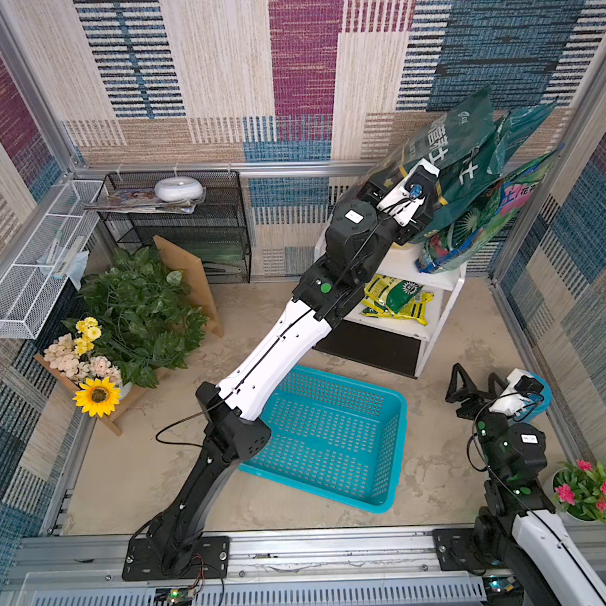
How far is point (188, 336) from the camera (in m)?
0.913
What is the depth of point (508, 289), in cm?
121.3
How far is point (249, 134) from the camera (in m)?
0.899
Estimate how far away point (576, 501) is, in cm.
69.9
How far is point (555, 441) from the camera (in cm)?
90.4
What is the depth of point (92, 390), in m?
0.708
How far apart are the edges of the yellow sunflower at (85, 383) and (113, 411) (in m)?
0.073
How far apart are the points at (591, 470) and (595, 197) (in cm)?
57.8
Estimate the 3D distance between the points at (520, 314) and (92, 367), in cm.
116.1
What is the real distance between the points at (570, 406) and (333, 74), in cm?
96.1
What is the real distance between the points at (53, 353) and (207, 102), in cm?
61.9
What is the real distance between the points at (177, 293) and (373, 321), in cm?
46.5
